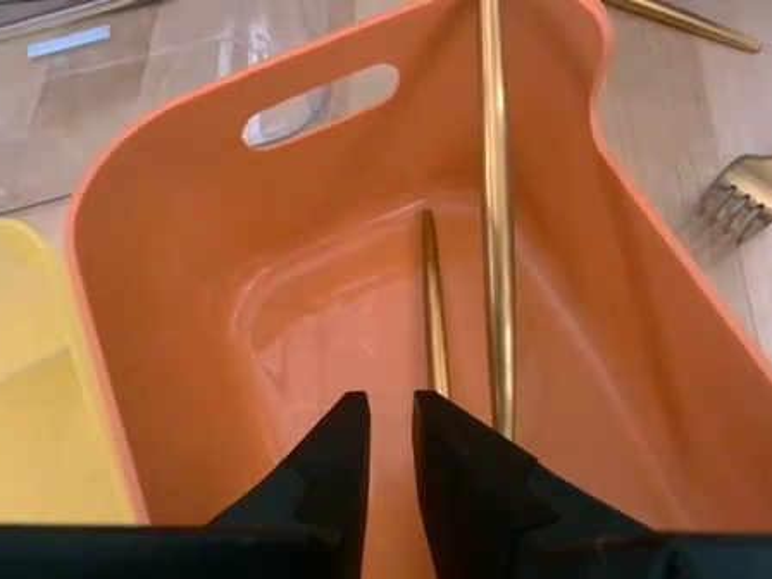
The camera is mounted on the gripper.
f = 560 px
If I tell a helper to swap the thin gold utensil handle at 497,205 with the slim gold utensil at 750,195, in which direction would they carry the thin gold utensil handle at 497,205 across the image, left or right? Right
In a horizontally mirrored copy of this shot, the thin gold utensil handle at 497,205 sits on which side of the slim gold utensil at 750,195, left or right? Right
